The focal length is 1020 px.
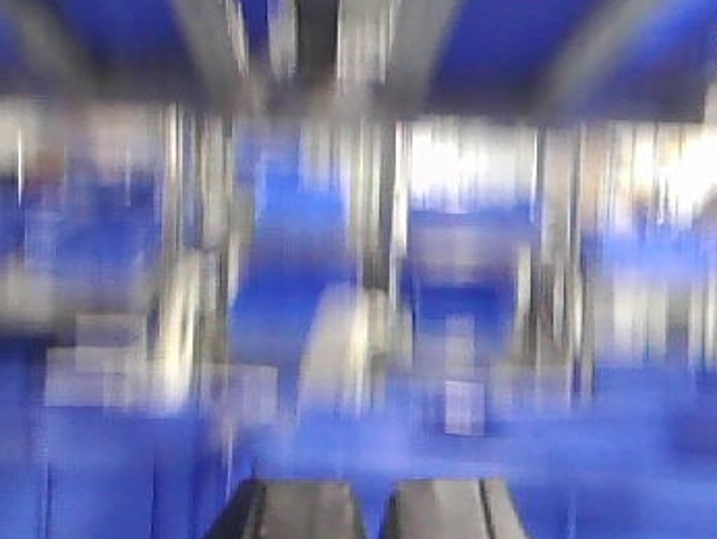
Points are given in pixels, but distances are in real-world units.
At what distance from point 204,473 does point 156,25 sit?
445 millimetres

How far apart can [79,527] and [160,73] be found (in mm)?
512

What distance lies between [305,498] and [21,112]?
102.8cm

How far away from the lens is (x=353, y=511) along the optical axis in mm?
101

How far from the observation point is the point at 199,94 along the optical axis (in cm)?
102.3

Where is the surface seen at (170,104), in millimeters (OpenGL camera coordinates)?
(-191, 168, -1034)

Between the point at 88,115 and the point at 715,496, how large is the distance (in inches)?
30.66

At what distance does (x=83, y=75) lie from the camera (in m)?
0.998

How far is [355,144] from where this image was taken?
107.1 centimetres

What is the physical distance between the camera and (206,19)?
2.812 feet

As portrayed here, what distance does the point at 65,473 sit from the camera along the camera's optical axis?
2.109 feet

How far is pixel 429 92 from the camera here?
103.4 centimetres

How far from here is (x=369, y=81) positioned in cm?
101.7

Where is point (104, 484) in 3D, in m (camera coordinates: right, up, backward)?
(-0.158, -0.134, -0.641)

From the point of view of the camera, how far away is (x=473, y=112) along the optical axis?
1.053 meters

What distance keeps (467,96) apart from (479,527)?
972 millimetres

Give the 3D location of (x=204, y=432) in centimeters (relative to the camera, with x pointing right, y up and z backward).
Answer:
(-9.8, -10.3, -64.9)
